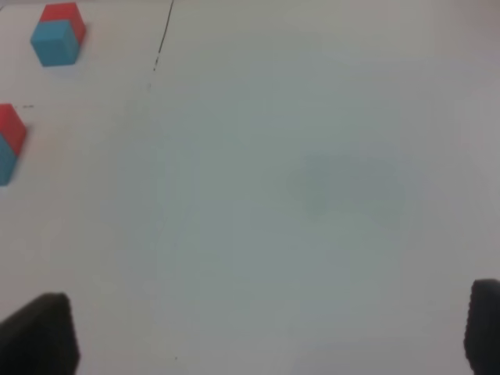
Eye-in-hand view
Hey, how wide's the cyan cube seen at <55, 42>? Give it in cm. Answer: approx. 5.7 cm
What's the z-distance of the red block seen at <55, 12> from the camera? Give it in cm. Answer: approx. 63.6 cm
